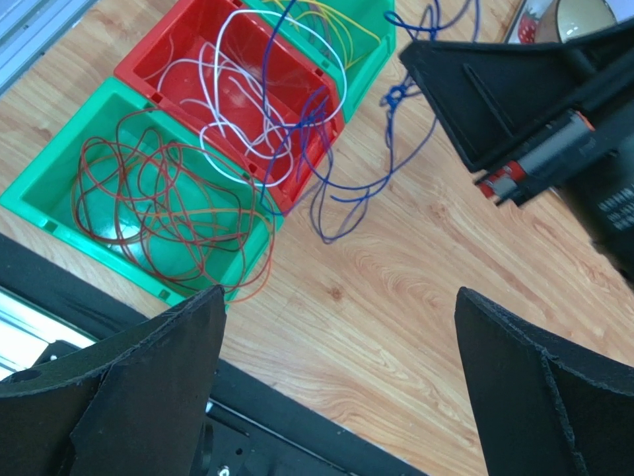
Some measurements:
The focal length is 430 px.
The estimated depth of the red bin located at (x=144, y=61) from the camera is 34.4 centimeters.
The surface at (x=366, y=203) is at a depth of 48.8 centimeters.
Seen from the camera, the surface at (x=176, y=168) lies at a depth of 41.3 centimeters.
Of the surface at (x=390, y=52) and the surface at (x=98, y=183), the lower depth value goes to the surface at (x=98, y=183).
